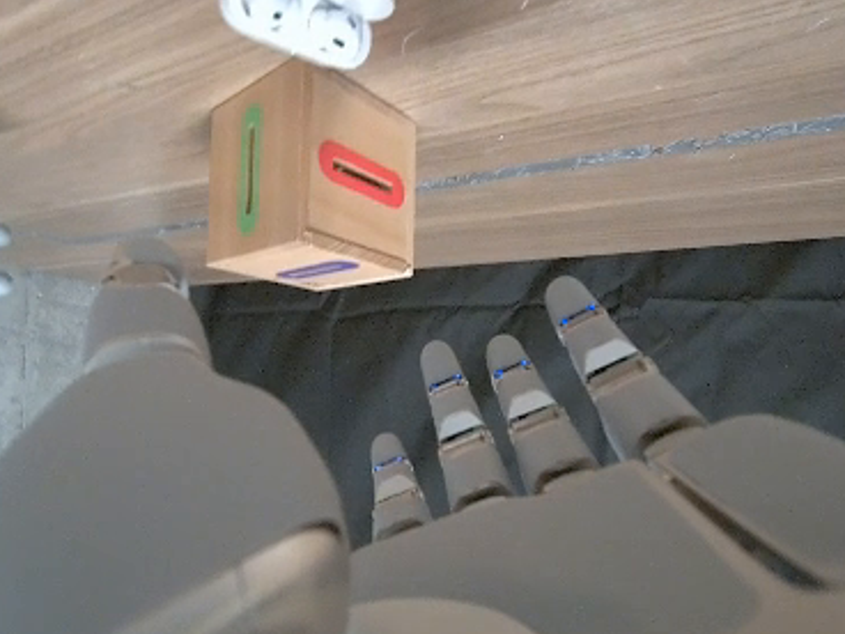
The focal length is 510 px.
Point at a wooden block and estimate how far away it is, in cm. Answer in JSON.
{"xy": [308, 138], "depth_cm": 25.4}
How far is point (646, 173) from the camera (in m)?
0.37
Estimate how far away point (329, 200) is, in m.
0.26
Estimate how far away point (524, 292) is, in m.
0.64
